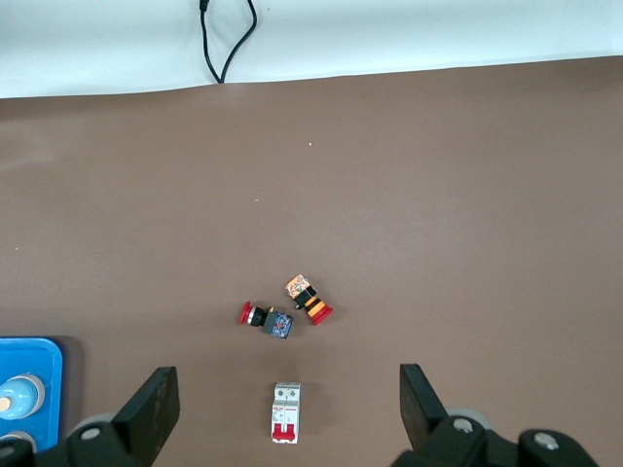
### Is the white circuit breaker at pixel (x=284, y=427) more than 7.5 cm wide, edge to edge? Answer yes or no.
No

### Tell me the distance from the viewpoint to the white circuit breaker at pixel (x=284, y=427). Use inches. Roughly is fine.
20 in from the camera.

